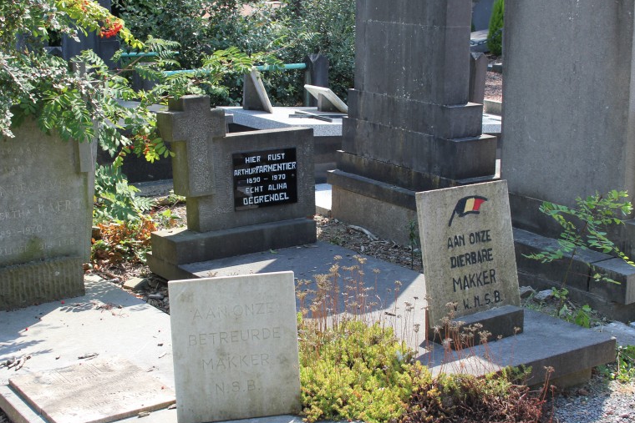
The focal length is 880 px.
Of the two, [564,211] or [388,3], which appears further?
[388,3]

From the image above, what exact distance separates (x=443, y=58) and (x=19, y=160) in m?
3.49

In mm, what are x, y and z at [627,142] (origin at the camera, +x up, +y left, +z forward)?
(484, -2165, 6095)

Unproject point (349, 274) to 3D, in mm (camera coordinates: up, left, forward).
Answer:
(-479, -243, 6625)

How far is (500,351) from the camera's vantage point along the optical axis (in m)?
4.93

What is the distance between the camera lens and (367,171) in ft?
27.1

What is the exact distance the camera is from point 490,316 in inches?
200

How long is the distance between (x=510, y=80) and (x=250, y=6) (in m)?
8.10

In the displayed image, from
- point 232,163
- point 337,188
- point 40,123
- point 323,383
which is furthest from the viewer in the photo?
point 337,188

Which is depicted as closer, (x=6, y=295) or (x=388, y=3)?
(x=6, y=295)

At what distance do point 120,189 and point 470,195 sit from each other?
11.2ft

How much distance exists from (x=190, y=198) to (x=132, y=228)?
916 mm

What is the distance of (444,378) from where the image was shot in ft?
14.9

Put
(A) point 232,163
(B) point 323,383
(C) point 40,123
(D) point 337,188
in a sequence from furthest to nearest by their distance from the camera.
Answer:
(D) point 337,188
(A) point 232,163
(C) point 40,123
(B) point 323,383

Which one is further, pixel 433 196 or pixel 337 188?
pixel 337 188

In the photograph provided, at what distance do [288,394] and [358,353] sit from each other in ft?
2.05

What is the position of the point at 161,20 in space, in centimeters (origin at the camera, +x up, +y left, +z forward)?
(295, 241, 1351)

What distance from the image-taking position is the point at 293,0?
15.8 m

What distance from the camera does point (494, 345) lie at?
5.03 metres

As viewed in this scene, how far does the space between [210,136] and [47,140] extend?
126cm

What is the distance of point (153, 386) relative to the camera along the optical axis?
4.66m

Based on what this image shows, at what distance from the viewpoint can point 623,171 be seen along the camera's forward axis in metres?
6.15

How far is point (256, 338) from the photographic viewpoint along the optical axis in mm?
4306
